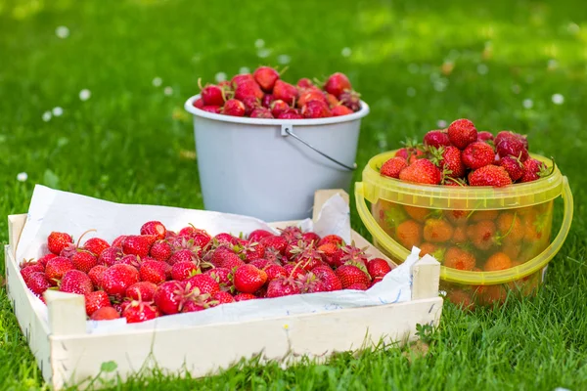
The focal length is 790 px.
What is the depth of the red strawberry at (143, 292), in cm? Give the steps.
Edges: (127, 289), (155, 293)
Actual span ≈ 6.7 cm
Apparent span = sqrt((155 - 127)^2 + (293 - 289)^2) = 28 px
Depth = focal length * actual span / apparent span = 790 * 6.7 / 28 = 189.0 cm
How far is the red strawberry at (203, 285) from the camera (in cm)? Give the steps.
Edges: (191, 276), (219, 291)
Actual span ≈ 7.5 cm
Apparent span = sqrt((219 - 191)^2 + (291 - 276)^2) = 32 px
Depth = focal length * actual span / apparent span = 790 * 7.5 / 32 = 185.2 cm
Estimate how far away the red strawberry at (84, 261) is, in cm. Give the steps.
Edges: (72, 260), (97, 260)
Actual span ≈ 6.7 cm
Apparent span = 97 - 72 = 25 px
Depth = focal length * actual span / apparent span = 790 * 6.7 / 25 = 211.7 cm
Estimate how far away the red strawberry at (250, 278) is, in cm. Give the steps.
Edges: (233, 278), (267, 278)
Actual span ≈ 8.4 cm
Apparent span = 267 - 233 = 34 px
Depth = focal length * actual span / apparent span = 790 * 8.4 / 34 = 195.2 cm
